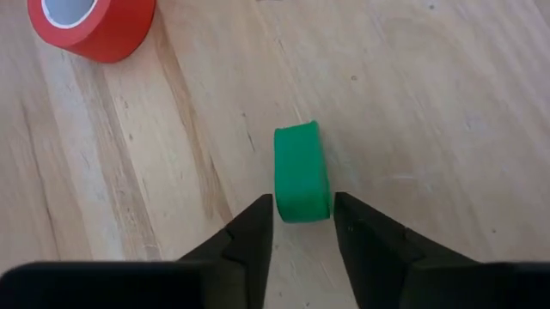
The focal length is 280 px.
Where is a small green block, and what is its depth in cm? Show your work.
Location: (302, 174)
Endpoints: (292, 126), (307, 222)
Apparent size = sqrt((307 - 292)^2 + (222 - 126)^2) = 97 px
Physical size ≈ 3.7 cm
Distance from the camera = focal length * physical size / apparent size = 280 * 3.7 / 97 = 10.7 cm
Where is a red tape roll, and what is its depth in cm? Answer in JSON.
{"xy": [90, 25], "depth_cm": 13.2}
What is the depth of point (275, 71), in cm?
12.6
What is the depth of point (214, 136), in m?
0.135
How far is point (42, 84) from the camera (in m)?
0.177
